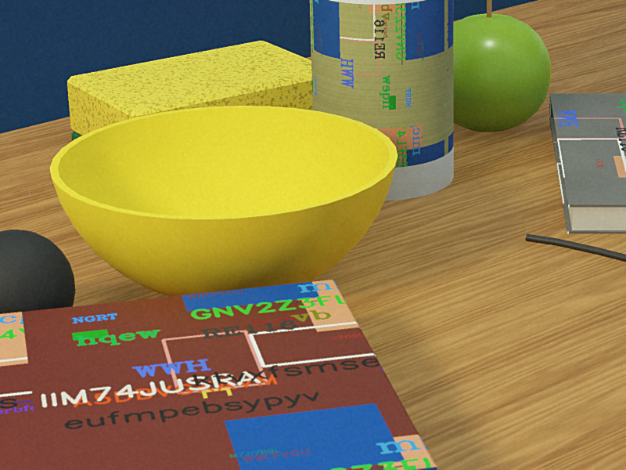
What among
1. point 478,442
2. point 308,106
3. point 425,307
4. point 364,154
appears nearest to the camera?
point 478,442

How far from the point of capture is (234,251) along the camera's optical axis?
63.7 cm

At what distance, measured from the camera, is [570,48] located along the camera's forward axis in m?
0.999

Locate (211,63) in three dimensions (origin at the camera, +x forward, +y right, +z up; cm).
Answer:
(87.0, -4.9, 8.3)

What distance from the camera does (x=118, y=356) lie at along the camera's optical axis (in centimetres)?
58.1

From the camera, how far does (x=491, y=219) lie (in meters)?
0.756

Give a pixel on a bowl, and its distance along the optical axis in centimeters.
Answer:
[221, 182], 74.8 centimeters

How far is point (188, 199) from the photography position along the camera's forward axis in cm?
74.3

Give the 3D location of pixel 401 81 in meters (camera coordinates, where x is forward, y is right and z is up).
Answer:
(0.762, 0.037, 0.065)

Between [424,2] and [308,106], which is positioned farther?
[308,106]

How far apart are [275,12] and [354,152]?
0.541 m

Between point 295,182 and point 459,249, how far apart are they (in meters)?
0.074

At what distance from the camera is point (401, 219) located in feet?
2.491

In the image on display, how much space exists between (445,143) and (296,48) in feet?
1.633

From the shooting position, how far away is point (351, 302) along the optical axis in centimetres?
67.9

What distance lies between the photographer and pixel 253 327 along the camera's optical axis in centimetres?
60.0

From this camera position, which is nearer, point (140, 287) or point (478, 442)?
point (478, 442)

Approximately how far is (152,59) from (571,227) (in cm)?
51.3
